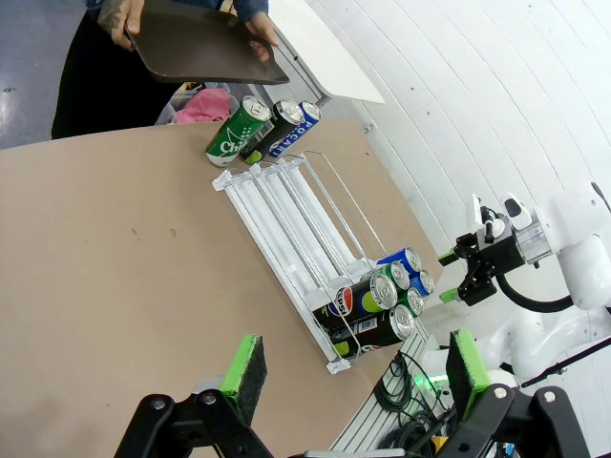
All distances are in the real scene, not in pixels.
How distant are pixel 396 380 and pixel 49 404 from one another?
0.847 meters

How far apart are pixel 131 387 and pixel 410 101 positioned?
1.772 m

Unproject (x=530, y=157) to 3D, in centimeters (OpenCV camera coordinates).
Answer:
(109.7, -36.9, 141.3)

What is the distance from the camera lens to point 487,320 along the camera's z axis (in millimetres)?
1885

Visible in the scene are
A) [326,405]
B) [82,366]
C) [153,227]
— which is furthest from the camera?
[326,405]

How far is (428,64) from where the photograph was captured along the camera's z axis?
1.558 meters

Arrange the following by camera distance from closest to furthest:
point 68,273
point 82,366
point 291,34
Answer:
point 82,366 < point 68,273 < point 291,34

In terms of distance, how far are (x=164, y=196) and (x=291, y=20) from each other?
1.110 meters

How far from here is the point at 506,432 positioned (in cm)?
8.4

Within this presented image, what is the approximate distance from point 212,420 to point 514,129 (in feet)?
5.847

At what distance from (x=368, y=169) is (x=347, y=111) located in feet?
3.453

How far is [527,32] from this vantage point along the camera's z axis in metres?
1.214

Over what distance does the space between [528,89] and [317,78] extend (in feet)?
3.493

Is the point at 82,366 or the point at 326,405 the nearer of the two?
the point at 82,366

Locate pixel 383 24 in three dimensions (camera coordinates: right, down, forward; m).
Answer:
(0.424, -1.134, 1.608)

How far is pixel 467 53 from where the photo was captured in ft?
4.682

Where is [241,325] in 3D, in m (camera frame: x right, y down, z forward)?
(-0.091, 0.131, 0.475)

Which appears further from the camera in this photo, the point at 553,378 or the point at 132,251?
the point at 553,378

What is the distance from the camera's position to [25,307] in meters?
0.281

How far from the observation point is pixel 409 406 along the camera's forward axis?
87.4 cm

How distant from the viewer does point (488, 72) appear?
1.402m

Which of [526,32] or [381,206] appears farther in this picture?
[526,32]

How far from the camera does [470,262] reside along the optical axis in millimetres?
562
